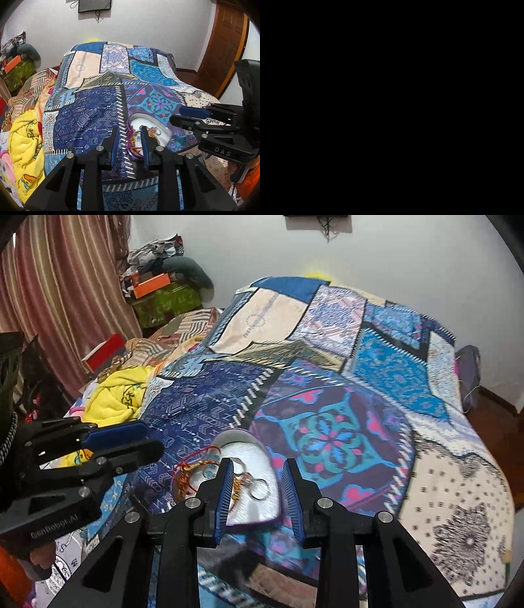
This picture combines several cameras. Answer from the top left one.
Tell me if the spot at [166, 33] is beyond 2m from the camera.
no
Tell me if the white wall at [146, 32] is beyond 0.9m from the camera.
yes
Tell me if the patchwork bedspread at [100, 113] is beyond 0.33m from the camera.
no
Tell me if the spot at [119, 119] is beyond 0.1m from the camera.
yes
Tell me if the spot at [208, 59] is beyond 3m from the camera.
no
